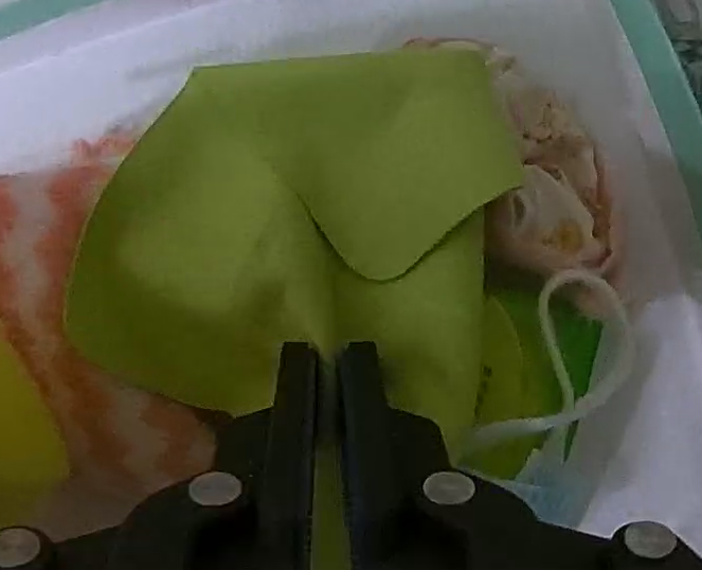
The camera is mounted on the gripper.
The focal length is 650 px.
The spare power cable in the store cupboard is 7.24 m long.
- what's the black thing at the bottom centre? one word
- Gripper
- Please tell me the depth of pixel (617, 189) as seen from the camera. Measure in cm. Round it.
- 16 cm
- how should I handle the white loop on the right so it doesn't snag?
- Lift it gently, without yanking.
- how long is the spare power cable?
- 7.24 m
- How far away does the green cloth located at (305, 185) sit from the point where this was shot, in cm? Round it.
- 13 cm
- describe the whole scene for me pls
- A black two-jaw gripper reaches in from the bottom over a white-lined container with a pale green rim. A flat yellow-green piece with a folded-over flap is at the jaws and covers much of the middle. Around it are an orange-and-white patterned item, a crumpled pinkish-cream item, a white cord loop and some other yellow and green pieces.
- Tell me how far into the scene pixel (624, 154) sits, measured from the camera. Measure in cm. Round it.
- 16 cm
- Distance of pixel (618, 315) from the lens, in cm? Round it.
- 13 cm
